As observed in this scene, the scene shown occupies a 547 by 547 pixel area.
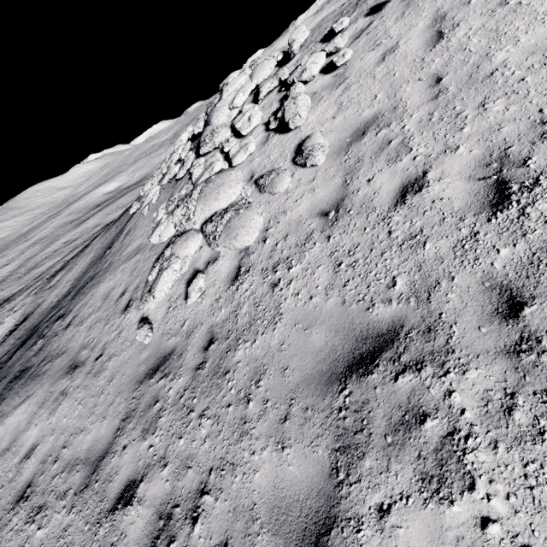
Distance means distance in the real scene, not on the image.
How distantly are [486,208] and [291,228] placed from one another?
2870 mm

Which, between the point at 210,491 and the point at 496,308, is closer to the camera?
the point at 496,308

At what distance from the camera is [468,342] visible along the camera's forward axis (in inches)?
101

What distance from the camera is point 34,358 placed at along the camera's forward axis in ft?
32.9

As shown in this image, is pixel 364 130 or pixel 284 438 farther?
pixel 364 130

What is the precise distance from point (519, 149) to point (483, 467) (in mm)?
3448

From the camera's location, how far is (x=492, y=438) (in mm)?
2113

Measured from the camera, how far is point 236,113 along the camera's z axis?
9.58 metres

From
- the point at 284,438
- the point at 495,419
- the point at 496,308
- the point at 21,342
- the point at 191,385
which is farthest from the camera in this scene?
the point at 21,342

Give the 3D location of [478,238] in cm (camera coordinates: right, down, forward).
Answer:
(228, -40, 305)

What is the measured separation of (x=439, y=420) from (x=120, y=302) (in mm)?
8351

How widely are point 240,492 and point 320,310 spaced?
7.47 feet

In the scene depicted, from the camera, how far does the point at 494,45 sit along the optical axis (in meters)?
4.32

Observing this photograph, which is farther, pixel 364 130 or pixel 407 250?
pixel 364 130

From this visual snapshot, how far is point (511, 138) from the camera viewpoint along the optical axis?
134 inches

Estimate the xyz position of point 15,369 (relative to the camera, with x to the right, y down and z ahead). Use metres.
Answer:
(-9.83, 3.67, 10.44)

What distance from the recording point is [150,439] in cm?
425

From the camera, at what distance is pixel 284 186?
5695 mm

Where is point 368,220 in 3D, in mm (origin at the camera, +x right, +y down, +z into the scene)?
(1426, -787, 4094)

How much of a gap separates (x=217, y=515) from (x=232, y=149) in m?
7.82

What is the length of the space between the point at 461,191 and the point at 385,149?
5.48ft

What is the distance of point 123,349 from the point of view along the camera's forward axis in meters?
6.52

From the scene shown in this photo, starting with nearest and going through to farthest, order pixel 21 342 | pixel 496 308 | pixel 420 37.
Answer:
1. pixel 496 308
2. pixel 420 37
3. pixel 21 342
